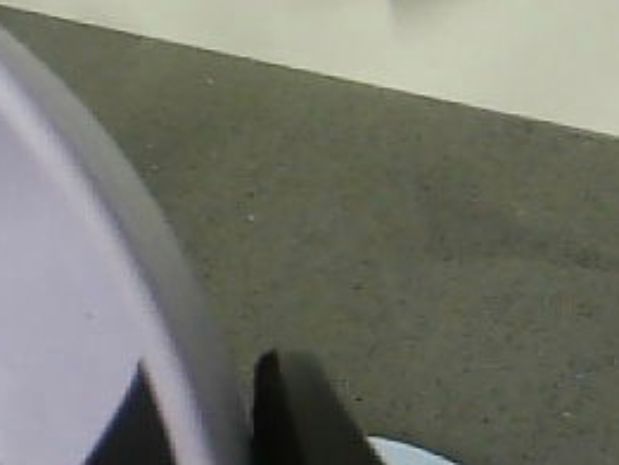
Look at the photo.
Judging by eye, the surface at (183, 190) is 77.2 cm from the camera.
The distance of the surface at (392, 302) from the surface at (276, 81) is about 25.6 cm.
Relative to the camera, the surface at (392, 302) sits at a depth of 66.1 cm.
From where the picture was taken, the surface at (276, 81) is about 85.5 cm away.
